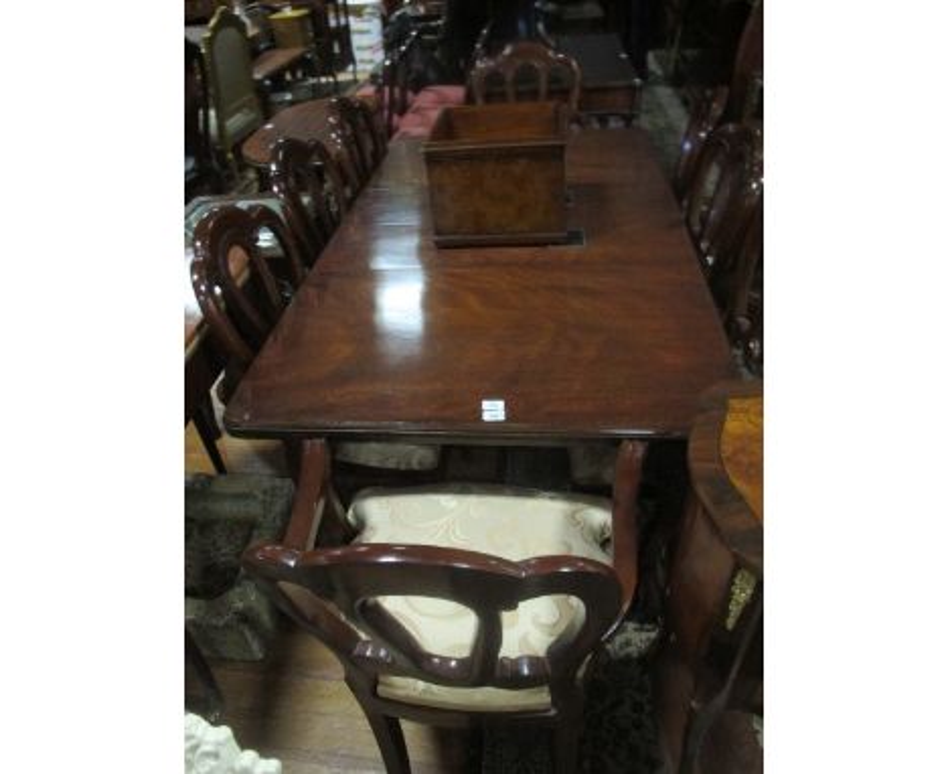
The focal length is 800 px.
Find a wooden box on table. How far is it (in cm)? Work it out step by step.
Position in the image: (497, 175)
Edge pixels: (466, 246), (529, 104)
Size in the image = sqrt((529 - 466)^2 + (246 - 104)^2) = 155 px
Real size: about 39.9 cm
Depth = focal length * real size / size in the image = 800 * 39.9 / 155 = 205.9 cm
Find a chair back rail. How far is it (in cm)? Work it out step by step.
Position in the image: (444, 584)
Edge pixels: (246, 564), (610, 625)
Size in the image = sqrt((610 - 246)^2 + (625 - 564)^2) = 369 px
Real size: about 51.9 cm
Depth = focal length * real size / size in the image = 800 * 51.9 / 369 = 112.5 cm
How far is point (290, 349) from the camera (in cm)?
178.1
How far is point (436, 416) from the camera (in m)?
1.566
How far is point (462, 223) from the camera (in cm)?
209.8
